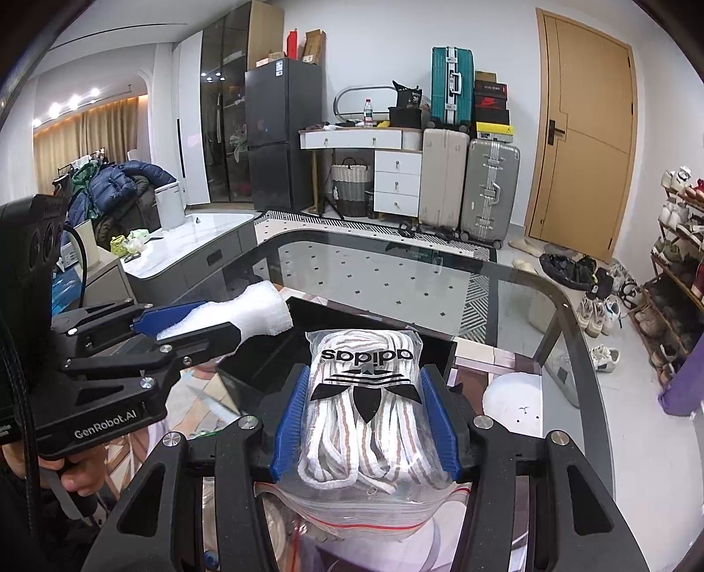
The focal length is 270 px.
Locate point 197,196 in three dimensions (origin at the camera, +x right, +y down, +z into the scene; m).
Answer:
(-2.062, -1.337, 2.676)

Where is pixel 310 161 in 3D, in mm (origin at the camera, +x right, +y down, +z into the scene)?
(-477, -1262, 2116)

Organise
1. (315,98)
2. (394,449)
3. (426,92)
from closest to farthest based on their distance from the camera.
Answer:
(394,449) → (426,92) → (315,98)

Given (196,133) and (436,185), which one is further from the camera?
(196,133)

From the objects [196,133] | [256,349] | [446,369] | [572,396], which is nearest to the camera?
[446,369]

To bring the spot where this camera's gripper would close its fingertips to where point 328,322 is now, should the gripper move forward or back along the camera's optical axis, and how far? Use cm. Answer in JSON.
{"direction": "forward", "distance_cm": 14.8}

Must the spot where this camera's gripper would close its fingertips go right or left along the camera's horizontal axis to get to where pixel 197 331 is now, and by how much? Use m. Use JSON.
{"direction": "left", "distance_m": 0.090}

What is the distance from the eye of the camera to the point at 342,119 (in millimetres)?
1940

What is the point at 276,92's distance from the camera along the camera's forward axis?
1.614 metres

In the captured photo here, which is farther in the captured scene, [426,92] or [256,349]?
[426,92]

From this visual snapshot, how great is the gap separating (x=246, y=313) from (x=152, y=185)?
195.9 centimetres

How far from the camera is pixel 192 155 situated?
2.343 metres

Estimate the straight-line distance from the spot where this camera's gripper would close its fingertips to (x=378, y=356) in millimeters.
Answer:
13

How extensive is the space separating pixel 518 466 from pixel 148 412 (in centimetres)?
13.3

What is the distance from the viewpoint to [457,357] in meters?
0.315

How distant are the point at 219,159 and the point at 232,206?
57.4cm

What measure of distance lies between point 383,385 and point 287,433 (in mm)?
49

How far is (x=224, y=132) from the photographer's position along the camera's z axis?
209.0 cm

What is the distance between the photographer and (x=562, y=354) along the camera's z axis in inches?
13.48

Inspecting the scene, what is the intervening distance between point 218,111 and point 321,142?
55.40 inches

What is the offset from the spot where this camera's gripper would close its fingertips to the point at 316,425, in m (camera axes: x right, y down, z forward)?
(-0.020, 0.010, -0.034)

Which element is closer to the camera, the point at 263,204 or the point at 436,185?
the point at 436,185

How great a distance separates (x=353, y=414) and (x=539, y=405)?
26.3 centimetres

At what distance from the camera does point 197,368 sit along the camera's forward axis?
0.932 feet

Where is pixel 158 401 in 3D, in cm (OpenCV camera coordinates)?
(-8.2, 3.9, 7.9)

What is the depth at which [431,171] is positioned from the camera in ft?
5.373

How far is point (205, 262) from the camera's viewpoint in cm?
88.4
